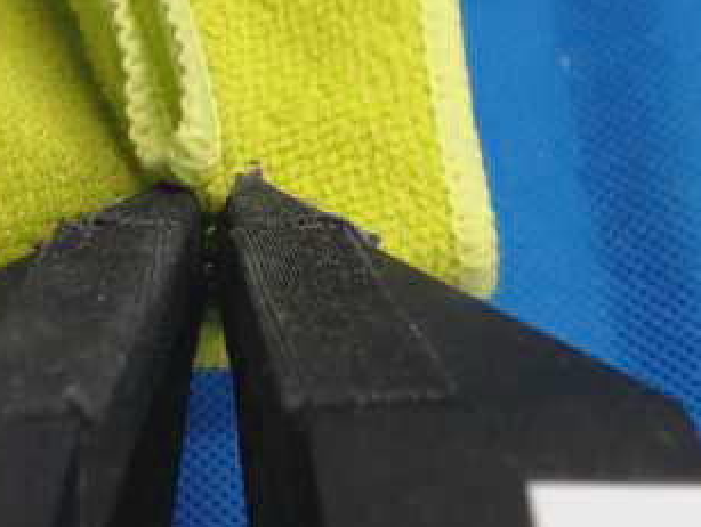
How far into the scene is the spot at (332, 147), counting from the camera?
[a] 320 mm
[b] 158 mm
[b] 158 mm
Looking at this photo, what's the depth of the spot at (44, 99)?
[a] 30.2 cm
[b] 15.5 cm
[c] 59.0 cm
[b] 15.5 cm
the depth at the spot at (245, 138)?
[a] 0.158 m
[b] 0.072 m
[a] 0.158 m
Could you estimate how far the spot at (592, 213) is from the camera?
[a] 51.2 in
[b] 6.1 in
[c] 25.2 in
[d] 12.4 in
[b] 6.1 in
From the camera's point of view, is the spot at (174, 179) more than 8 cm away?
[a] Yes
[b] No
[a] Yes
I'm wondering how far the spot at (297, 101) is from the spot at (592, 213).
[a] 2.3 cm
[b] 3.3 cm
[b] 3.3 cm
